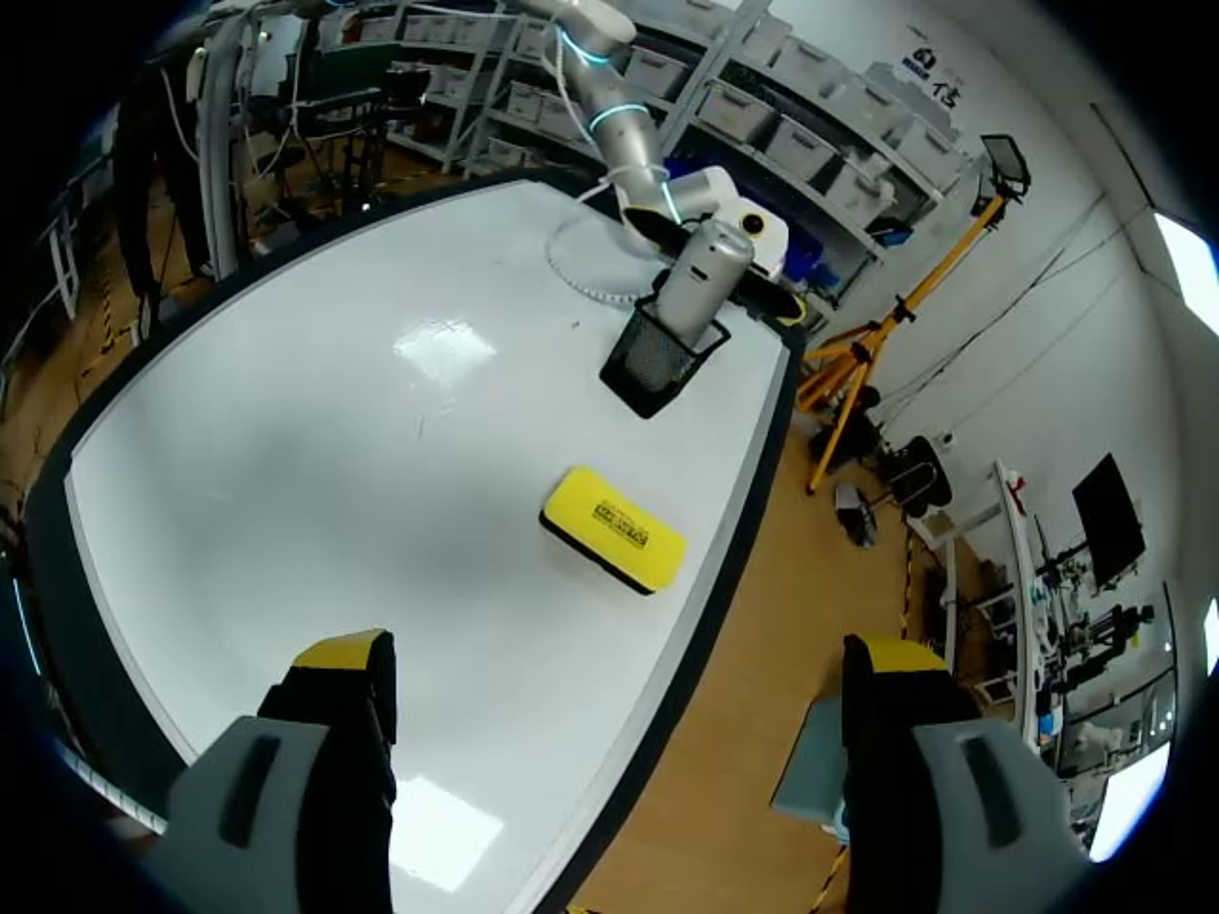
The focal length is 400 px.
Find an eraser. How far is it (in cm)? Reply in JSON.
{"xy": [614, 528], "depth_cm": 29.4}
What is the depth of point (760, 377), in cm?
53.7
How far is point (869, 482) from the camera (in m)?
2.08
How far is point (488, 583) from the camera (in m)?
0.26
